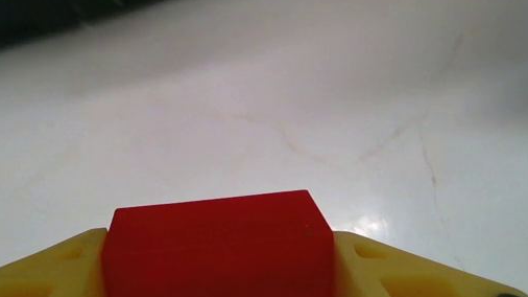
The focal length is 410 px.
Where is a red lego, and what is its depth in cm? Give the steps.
Position in the image: (219, 276)
Endpoints: (103, 272), (332, 272)
Size in the image = 332 - 103 = 229 px
Actual size ≈ 4.5 cm
Depth = focal length * actual size / size in the image = 410 * 4.5 / 229 = 8.1 cm
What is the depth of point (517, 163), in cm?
22.5
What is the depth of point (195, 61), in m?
0.20
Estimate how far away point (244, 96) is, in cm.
20.3
